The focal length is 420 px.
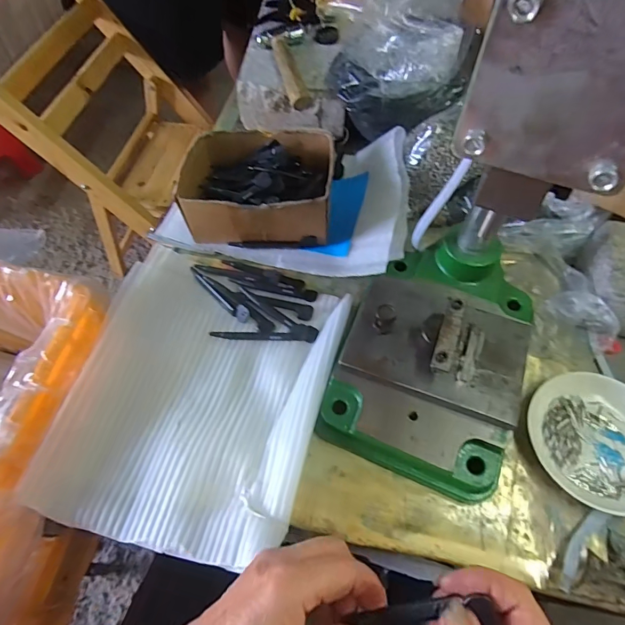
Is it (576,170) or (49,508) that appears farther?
(49,508)

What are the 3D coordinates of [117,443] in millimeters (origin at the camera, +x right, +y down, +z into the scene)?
(-170, 114, 370)

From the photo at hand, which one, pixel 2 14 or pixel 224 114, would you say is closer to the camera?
pixel 224 114

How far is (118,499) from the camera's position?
0.342 meters

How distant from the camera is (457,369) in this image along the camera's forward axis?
358 millimetres

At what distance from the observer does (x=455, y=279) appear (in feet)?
1.430

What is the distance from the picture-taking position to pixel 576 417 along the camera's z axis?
384mm

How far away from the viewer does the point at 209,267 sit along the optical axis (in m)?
0.477

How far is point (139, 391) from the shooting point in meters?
0.393

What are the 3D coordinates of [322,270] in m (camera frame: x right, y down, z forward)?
(0.011, -0.045, 0.458)

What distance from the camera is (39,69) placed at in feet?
2.420

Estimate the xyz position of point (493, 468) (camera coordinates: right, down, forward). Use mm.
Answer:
(146, 126, 343)

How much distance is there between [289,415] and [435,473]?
129 millimetres

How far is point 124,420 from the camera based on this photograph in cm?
38.0

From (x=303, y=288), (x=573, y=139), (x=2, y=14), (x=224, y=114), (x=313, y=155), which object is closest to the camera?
(x=573, y=139)

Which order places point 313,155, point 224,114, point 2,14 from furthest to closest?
point 2,14
point 224,114
point 313,155

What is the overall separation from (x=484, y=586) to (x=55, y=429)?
33.8cm

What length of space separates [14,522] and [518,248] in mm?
547

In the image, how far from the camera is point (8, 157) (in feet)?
4.035

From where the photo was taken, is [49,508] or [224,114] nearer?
[49,508]

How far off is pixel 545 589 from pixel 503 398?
14.0 cm

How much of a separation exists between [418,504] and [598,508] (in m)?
0.143

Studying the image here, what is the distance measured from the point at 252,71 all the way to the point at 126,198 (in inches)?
16.63
